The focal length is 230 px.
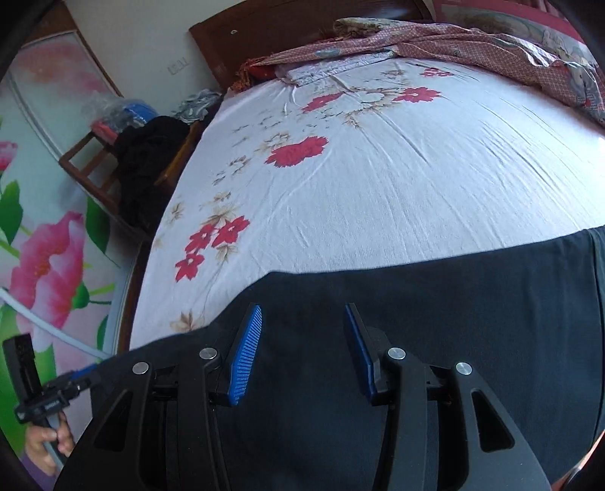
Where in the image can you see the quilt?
[473,42]

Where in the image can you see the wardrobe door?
(49, 234)

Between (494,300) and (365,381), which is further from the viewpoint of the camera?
(494,300)

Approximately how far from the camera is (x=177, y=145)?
2.786 ft

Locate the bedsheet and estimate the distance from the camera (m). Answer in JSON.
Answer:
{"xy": [378, 181], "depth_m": 0.250}

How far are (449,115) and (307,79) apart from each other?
596mm

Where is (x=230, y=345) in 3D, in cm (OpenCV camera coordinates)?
(-2.8, 3.6, 8.4)

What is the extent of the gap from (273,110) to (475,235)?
1.978 ft

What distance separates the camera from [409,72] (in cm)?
46.5

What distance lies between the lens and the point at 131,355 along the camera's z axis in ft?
0.68

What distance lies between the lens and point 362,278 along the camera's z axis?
0.17 m

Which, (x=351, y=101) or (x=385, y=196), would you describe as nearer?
(x=385, y=196)

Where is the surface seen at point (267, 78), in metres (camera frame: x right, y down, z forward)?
(-0.180, -0.913, 0.956)

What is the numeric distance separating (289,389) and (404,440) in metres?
0.12

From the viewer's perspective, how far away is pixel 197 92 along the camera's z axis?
1.33 m

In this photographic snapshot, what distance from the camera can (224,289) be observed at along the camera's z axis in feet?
0.79

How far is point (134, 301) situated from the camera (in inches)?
40.38

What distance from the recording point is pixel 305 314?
174 mm

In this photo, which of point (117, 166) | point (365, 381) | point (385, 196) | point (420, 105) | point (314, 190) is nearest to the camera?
point (365, 381)

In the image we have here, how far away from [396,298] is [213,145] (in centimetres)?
61.2
